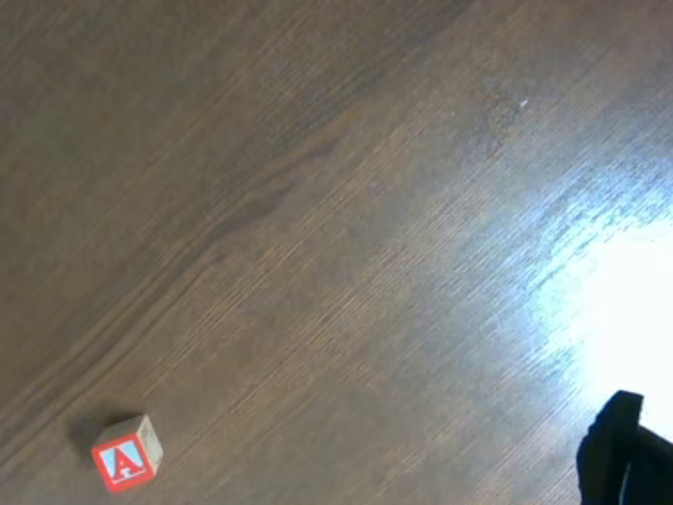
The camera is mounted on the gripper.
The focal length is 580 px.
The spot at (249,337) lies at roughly 363 millimetres from the camera.
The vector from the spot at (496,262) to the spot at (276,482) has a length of 198 millimetres.
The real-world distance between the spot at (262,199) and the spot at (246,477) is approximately 179 millimetres.
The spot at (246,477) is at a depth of 372 millimetres.
